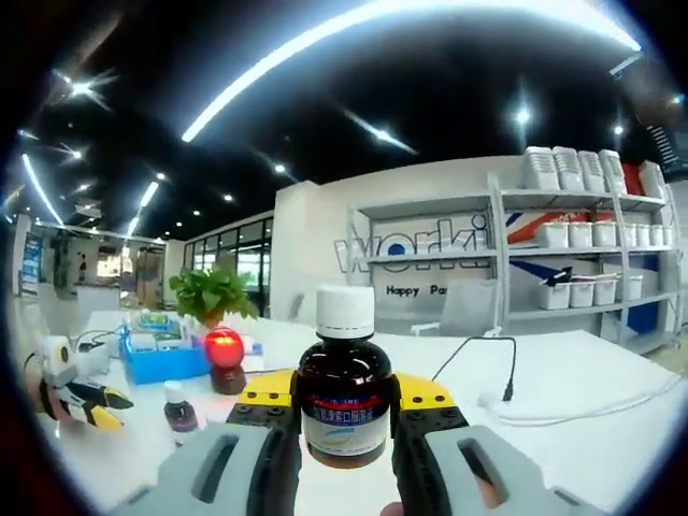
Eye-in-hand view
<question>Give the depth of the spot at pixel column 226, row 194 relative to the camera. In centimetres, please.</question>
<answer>~376.4 centimetres</answer>
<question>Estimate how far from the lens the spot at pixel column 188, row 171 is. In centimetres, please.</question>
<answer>~282.5 centimetres</answer>
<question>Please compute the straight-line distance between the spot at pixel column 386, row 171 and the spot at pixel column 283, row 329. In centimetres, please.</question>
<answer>~257.5 centimetres</answer>
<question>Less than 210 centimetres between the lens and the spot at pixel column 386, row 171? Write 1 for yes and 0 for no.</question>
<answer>0</answer>
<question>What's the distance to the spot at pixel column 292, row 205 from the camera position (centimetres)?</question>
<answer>~340.2 centimetres</answer>
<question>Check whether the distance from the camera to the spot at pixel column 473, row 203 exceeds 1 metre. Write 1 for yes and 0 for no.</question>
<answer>1</answer>
